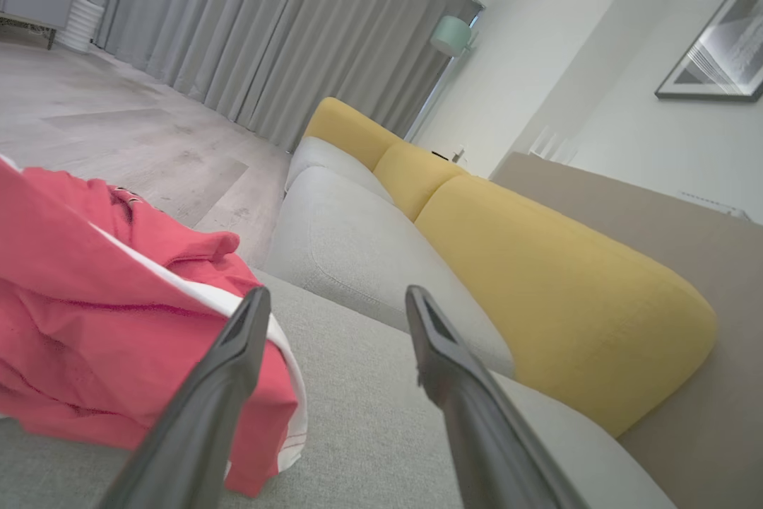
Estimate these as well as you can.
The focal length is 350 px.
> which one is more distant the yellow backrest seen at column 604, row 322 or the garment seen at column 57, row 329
The yellow backrest.
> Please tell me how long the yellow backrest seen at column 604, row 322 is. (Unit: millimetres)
About 1113 mm.
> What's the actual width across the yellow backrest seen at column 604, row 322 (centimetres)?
About 40.9 cm.
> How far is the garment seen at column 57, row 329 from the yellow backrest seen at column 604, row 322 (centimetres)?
About 89.1 cm.
